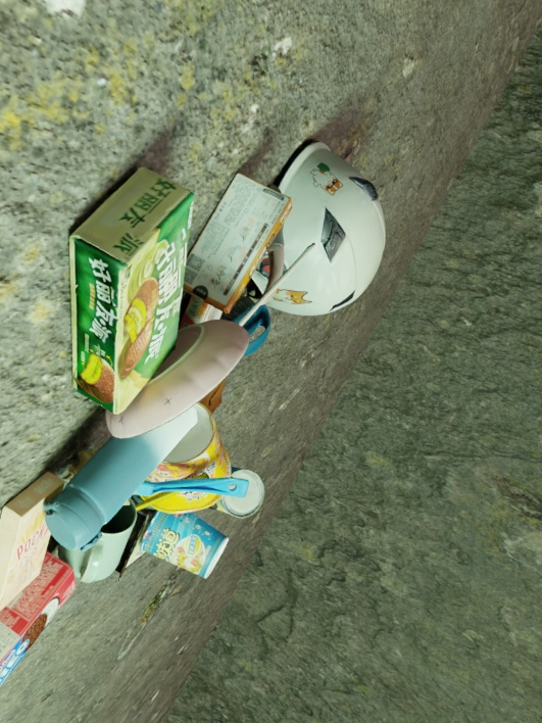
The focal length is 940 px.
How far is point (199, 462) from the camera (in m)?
1.22
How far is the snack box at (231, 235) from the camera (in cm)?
109.8
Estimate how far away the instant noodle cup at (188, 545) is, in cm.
141.4
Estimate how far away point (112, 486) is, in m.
1.02
